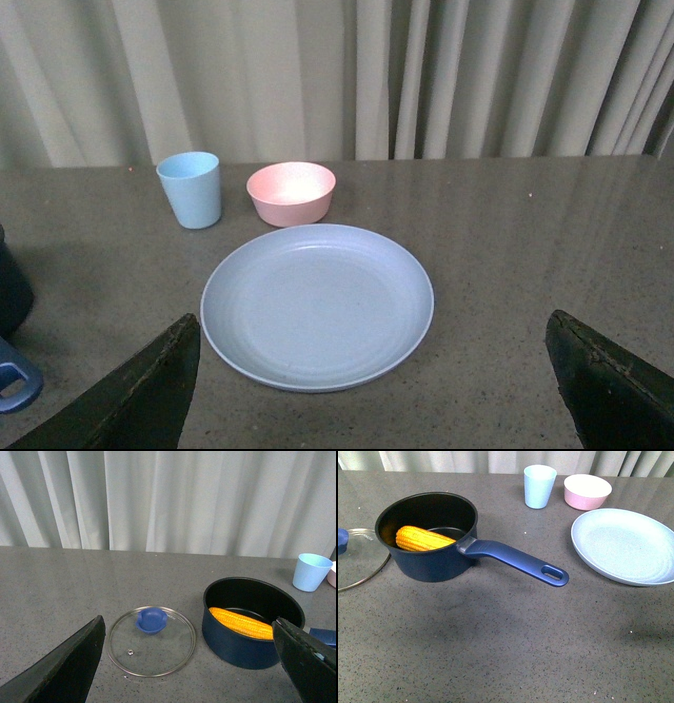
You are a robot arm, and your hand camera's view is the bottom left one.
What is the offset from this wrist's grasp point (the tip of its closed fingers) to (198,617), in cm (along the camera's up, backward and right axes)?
(-6.0, -35.7, 5.9)

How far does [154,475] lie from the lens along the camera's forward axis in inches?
22.96

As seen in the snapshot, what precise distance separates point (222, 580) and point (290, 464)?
40.9 centimetres

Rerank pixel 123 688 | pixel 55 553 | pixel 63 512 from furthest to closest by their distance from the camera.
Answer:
1. pixel 55 553
2. pixel 63 512
3. pixel 123 688

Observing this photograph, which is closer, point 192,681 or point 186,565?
point 192,681

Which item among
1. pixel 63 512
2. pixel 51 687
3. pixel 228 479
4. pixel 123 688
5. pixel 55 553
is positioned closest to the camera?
pixel 51 687

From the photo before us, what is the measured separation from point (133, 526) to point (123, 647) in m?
0.431

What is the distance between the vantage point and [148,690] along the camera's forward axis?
1.043 feet

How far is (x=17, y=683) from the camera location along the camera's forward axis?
0.198 feet

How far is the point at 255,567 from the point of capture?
660 millimetres

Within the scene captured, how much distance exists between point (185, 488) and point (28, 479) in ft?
1.563

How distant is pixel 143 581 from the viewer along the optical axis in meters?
0.582

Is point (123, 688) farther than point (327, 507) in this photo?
No

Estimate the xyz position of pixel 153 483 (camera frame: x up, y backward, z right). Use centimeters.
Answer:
(27.7, -60.1, -4.2)

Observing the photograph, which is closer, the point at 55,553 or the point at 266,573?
the point at 266,573

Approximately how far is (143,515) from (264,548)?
42.2 centimetres

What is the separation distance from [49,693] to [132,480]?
645 millimetres

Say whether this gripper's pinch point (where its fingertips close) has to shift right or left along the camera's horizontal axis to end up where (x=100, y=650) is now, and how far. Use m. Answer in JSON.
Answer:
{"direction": "left", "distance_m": 0.040}

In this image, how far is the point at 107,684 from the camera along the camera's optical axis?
0.324 meters

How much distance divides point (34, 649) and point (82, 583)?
0.746ft

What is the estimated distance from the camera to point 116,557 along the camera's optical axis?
2.327 ft

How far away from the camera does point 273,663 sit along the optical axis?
13.71 inches

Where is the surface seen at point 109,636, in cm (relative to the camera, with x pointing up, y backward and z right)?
(-10.8, -40.3, -11.1)

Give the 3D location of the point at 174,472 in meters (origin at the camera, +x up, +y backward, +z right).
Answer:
(0.310, -0.599, 0.021)

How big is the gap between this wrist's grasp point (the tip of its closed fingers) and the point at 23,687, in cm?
6.6

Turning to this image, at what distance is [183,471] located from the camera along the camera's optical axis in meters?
0.604

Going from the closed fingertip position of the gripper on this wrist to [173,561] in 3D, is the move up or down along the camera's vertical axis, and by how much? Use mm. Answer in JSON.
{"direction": "up", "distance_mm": 80}
